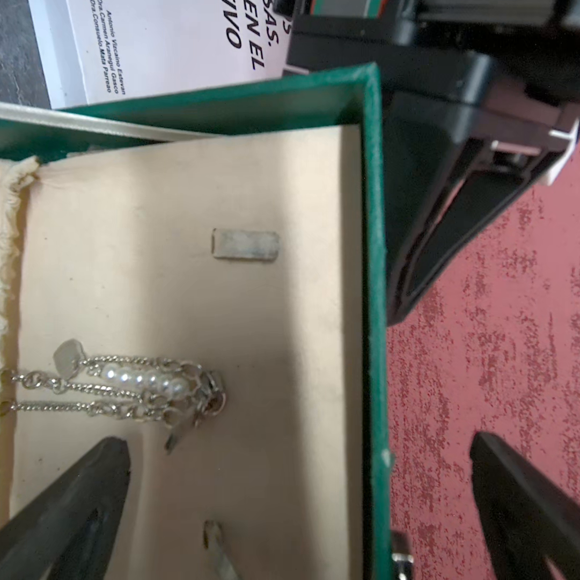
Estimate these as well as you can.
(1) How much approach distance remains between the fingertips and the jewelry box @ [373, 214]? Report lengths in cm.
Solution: about 1.5 cm
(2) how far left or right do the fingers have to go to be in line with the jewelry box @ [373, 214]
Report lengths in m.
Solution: 0.017 m right
